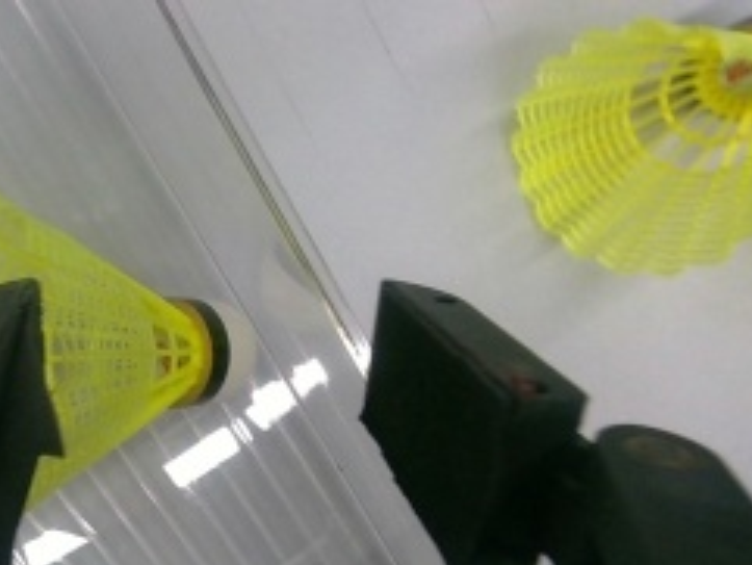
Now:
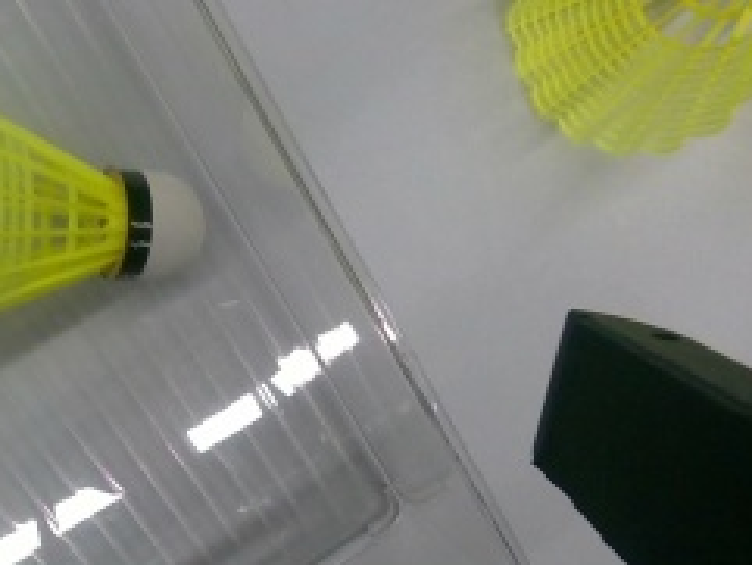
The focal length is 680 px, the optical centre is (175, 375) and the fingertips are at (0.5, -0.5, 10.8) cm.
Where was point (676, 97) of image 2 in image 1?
[671, 220]
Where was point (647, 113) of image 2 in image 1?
[645, 234]
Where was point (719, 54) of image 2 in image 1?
[709, 181]
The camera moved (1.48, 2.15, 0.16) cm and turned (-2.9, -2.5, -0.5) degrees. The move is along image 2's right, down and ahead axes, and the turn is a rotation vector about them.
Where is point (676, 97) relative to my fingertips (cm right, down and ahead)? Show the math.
Match in image 1: (671, 220)
Lens distortion: small
Without the rotation = (671, 220) rotated by (2.9, 2.5, 0.5) degrees = (727, 182)
Parallax in y = 182 − 97 = 85 px
Pixels from centre = 182 − 375 = -193 px
Depth = (focal length × move down − pixels from centre × move ahead) / parallax = (680 × 2.15 − (-193) × 0.16) / 85 = (1462 − (-30.88)) / 85 = 1492.88 / 85 = 17.6 cm
Right of the camera ≈ 13.2 cm
Down from the camera ≈ -7.2 cm
Offset = (right, down, depth) − fingertips = (13.2, -7.2, 17.6) − (0.5, -0.5, 10.8) = (12.7, -6.7, 6.8) cm
Between the fingers? no
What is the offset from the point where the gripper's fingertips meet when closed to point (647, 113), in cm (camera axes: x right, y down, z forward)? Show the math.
Match in image 1: (645, 234)
Lens distortion: small
Without the rotation = (645, 234) rotated by (2.9, 2.5, 0.5) degrees = (698, 197)
Parallax in y = 197 − 113 = 84 px
Pixels from centre = 197 − 375 = -178 px
Depth = (focal length × move down − pixels from centre × move ahead) / parallax = (680 × 2.15 − (-178) × 0.16) / 84 = (1462 − (-28.48)) / 84 = 1490.48 / 84 = 17.7 cm
Right of the camera = (x − centre x) × depth / focal length = (647 − 175) × 17.7 / 680 = 12.3 cm
Down from the camera = (y − centre y) × depth / focal length = (113 − 375) × 17.7 / 680 = -6.8 cm
Offset = (right, down, depth) − fingertips = (12.3, -6.8, 17.7) − (0.5, -0.5, 10.8) = (11.8, -6.3, 6.9) cm
Between the fingers? no
